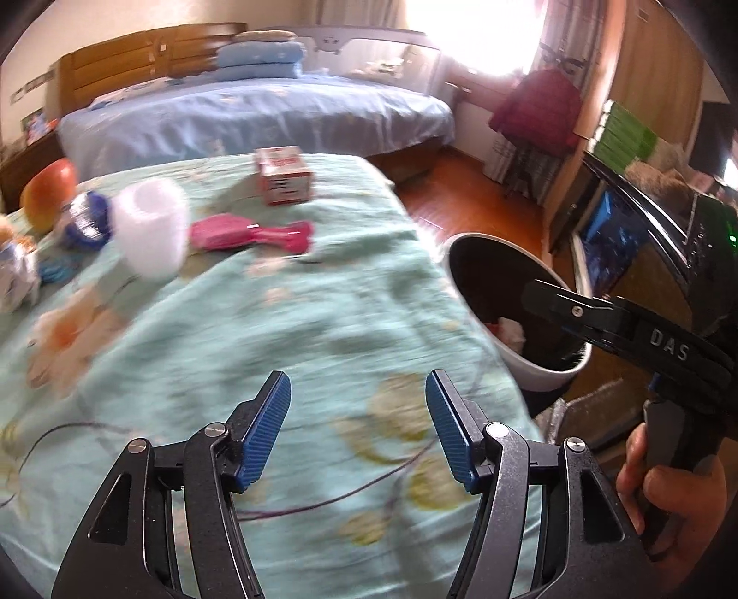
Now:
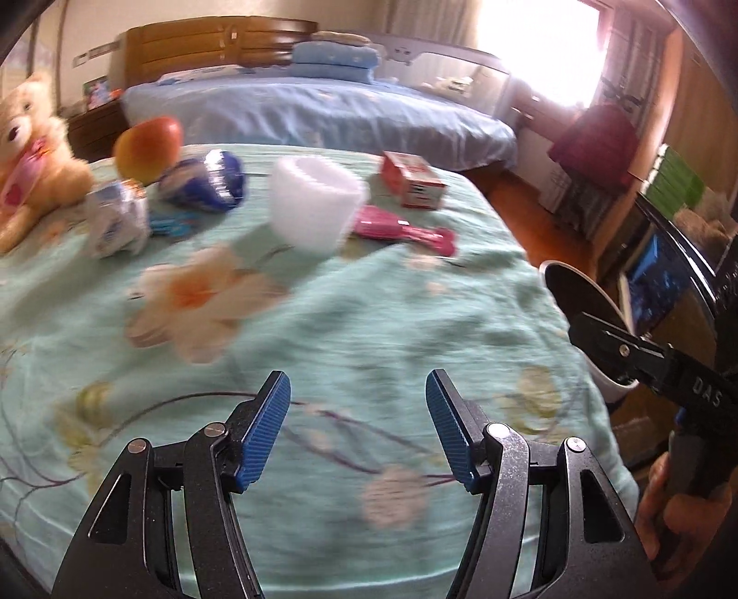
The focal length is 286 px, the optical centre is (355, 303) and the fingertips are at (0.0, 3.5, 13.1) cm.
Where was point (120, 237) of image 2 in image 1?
[18, 292]
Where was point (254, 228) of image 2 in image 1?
[117, 261]
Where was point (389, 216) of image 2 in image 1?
[238, 222]
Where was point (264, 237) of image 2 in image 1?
[121, 270]
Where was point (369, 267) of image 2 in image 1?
[200, 285]
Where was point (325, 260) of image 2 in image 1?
[166, 284]
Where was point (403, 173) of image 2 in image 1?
[264, 170]
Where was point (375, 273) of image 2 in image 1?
[206, 290]
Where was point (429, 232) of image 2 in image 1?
[282, 231]
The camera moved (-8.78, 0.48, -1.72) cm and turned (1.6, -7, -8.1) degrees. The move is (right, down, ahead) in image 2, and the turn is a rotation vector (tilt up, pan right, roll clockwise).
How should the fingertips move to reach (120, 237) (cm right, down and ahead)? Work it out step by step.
Same point in image 1: (18, 292)
Lens distortion: too large to triangulate
Depth by eye ~ 15.6 cm
Right of the camera ~ -17.6 cm
Down from the camera ~ -5.0 cm
From the fingertips = (right, down, depth) - fingertips = (-17.6, -5.0, 15.6) - (0.0, 3.5, 13.1) = (-17.6, -8.5, 2.5) cm
Between the fingers? no
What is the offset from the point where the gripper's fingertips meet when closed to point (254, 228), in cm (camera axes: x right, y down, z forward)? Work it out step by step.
Same point in image 1: (117, 261)
Lens distortion: too large to triangulate
Depth by eye ~ 21.7 cm
Right of the camera ~ -8.2 cm
Down from the camera ~ -6.1 cm
From the fingertips = (right, down, depth) - fingertips = (-8.2, -6.1, 21.7) - (0.0, 3.5, 13.1) = (-8.2, -9.6, 8.6) cm
Between the fingers? no
